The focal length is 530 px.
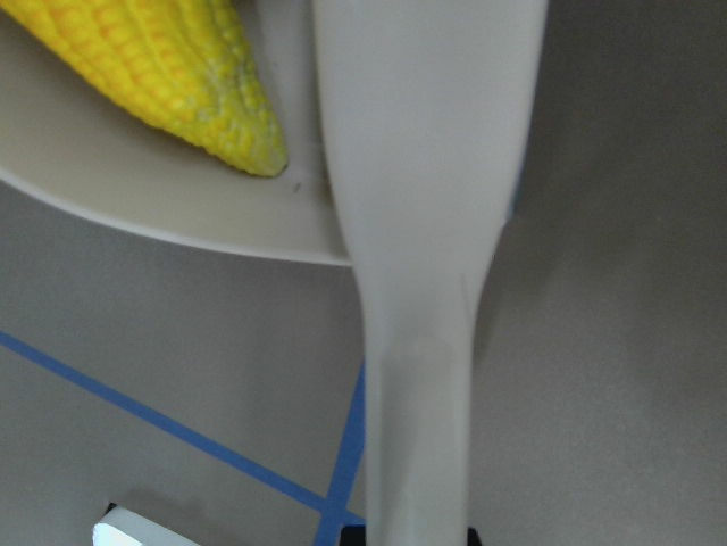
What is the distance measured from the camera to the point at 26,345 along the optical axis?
0.291 metres

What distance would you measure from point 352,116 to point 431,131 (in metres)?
0.021

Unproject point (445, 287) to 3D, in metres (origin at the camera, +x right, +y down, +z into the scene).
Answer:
(0.021, 0.004, 0.134)

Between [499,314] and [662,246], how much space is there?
2.08 inches

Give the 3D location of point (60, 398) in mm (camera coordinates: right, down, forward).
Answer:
(-173, 73, 299)

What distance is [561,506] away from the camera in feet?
0.647

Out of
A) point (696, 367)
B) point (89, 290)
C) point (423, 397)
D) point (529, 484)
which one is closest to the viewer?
point (423, 397)

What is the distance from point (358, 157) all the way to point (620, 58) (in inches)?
2.85

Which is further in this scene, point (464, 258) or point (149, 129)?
point (149, 129)

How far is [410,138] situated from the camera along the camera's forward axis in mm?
132

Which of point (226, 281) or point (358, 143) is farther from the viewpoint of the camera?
point (226, 281)

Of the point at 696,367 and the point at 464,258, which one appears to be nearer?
the point at 464,258

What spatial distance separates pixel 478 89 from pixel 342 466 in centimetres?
17.2

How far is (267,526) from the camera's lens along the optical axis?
0.886 ft

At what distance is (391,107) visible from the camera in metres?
0.131

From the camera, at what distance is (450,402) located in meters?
0.131

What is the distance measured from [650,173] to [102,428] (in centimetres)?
29.4

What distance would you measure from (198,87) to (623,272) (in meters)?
0.134

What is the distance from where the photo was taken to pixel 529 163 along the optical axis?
15.4 centimetres

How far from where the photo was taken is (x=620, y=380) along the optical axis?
16.9cm

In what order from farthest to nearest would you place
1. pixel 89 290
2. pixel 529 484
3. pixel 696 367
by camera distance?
1. pixel 89 290
2. pixel 529 484
3. pixel 696 367

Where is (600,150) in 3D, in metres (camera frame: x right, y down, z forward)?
(0.065, -0.033, 0.145)

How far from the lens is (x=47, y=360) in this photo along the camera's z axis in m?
0.289
